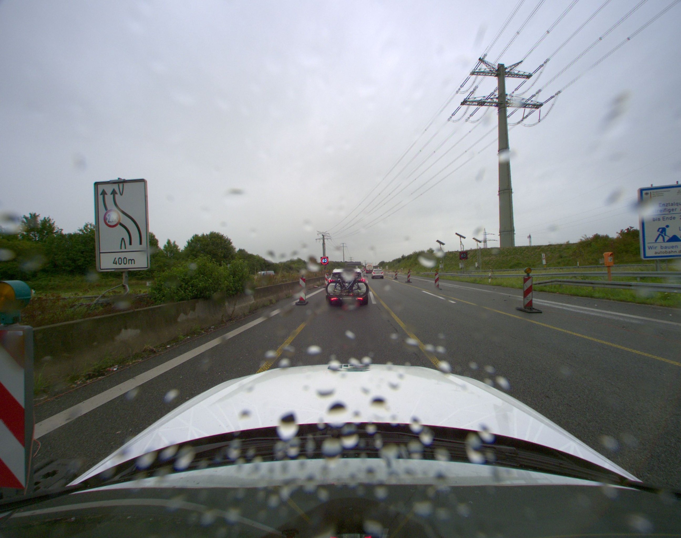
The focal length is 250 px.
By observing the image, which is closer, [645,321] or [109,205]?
[109,205]

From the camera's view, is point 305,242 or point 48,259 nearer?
point 305,242

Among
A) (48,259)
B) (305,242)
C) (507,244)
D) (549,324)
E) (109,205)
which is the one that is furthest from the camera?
(507,244)

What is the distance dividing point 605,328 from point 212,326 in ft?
32.0

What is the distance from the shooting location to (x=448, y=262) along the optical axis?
74.5 meters

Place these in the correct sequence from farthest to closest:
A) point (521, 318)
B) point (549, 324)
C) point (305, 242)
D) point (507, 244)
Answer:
point (507, 244) > point (305, 242) > point (521, 318) > point (549, 324)

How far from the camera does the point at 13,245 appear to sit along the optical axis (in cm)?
3837

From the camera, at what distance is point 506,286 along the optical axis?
19337 millimetres

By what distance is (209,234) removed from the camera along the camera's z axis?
65570mm

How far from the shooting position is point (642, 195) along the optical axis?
1497 centimetres

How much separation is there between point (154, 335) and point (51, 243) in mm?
58096

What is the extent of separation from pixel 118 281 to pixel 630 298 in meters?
63.3

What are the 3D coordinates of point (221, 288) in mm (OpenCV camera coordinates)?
(-3546, 586, 7311)

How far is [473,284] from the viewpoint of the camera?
75.1 feet

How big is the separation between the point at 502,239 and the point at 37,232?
104 m

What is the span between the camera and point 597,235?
48.3 meters

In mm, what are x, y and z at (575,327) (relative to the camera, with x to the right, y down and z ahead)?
(5642, 1459, 6239)

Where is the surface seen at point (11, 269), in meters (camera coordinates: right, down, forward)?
(-47.77, 0.34, 36.50)

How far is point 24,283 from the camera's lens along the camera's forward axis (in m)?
37.6

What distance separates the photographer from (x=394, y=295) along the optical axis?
47.9 ft

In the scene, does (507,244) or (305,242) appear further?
(507,244)

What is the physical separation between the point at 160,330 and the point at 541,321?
9.40 metres

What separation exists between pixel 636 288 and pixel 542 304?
14.6 ft
